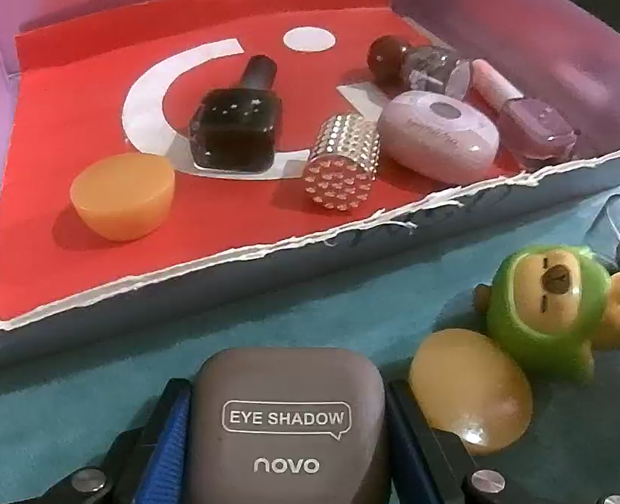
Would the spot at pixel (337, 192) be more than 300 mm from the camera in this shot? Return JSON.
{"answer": false}
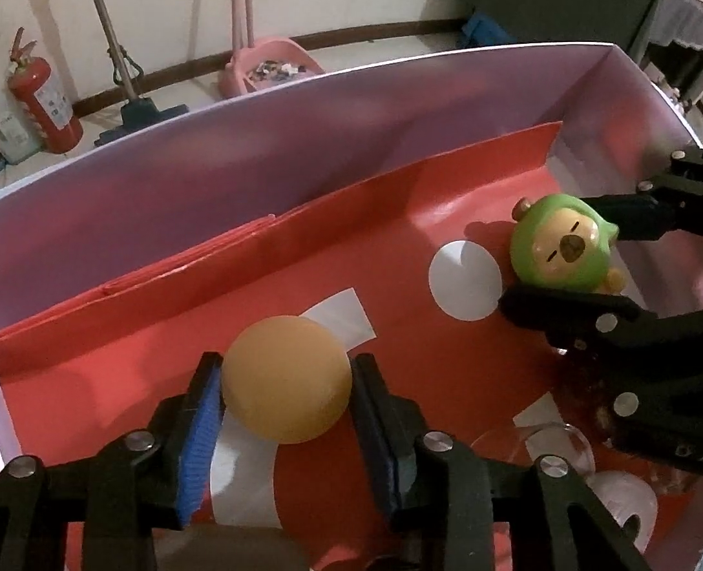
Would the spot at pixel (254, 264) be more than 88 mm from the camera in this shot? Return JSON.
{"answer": true}
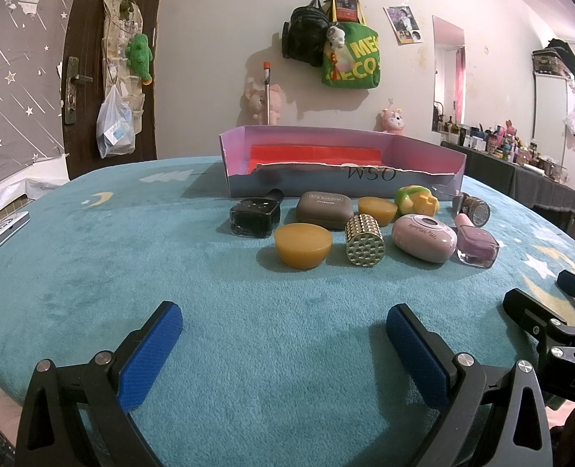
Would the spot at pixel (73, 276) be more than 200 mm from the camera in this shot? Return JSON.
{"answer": false}
